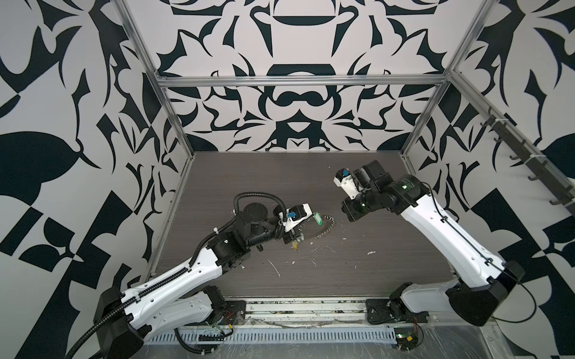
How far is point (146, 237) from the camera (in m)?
0.906
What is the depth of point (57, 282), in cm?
54.7
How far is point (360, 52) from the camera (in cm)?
87.3
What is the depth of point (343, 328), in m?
0.729
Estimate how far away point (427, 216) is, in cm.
45.6
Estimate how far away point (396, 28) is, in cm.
81.4
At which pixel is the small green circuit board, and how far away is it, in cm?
(406, 337), 72.0 cm
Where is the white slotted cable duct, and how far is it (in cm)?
(369, 334), 71.8 cm
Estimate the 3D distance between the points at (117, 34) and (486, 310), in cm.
123.4
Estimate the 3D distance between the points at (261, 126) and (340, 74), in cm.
44.2
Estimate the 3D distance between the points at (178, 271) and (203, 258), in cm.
5.4
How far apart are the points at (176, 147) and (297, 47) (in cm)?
74.8
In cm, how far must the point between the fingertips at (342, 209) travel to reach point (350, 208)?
10.5
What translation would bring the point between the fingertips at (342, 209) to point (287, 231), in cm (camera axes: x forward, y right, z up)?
-15.2, -17.9, -3.5
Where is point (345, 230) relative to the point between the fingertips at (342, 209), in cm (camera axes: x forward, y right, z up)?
20.7, 6.2, -11.8
